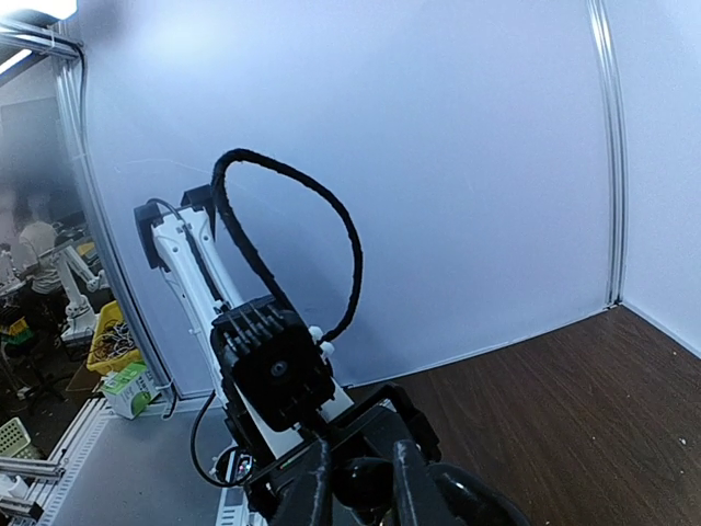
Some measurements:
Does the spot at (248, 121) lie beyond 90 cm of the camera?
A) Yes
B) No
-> B) No
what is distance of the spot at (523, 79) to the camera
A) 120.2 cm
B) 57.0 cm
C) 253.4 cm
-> B) 57.0 cm
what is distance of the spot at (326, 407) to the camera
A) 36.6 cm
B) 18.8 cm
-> B) 18.8 cm
